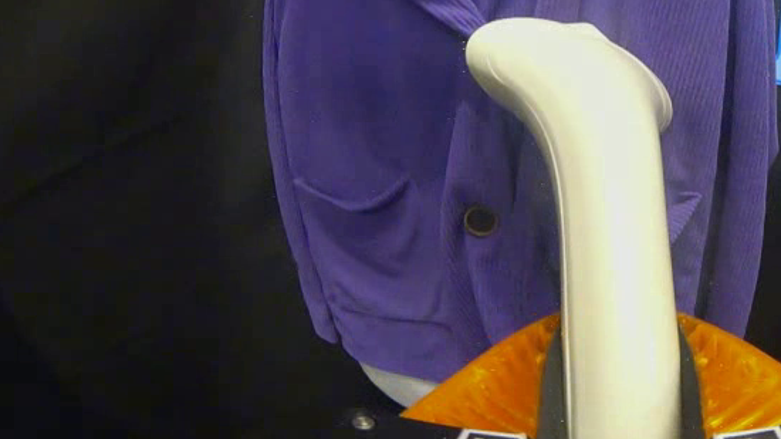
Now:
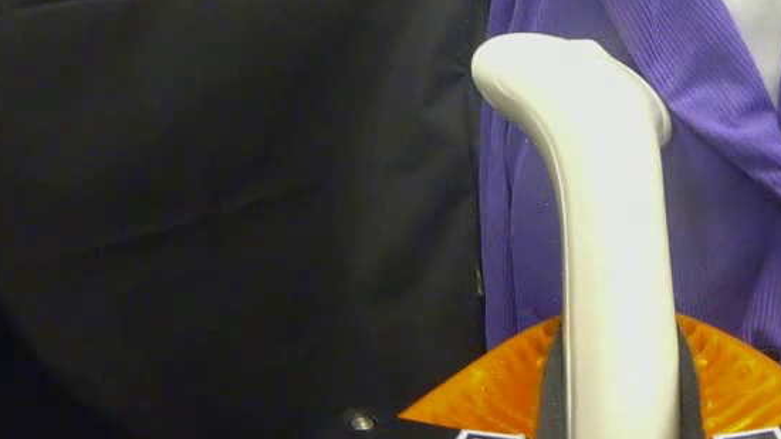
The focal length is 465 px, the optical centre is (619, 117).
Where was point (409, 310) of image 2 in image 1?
[279, 237]
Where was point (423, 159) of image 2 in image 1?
hidden
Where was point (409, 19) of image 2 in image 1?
out of view
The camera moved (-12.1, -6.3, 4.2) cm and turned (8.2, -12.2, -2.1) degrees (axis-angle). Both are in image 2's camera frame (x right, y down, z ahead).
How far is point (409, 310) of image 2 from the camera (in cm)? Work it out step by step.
Same point in image 1: (279, 237)
Lens distortion: too large to triangulate
Depth ≈ 75.3 cm
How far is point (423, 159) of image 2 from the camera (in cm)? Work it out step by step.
Same point in image 1: hidden, so can't triangulate
Depth ≈ 80.5 cm
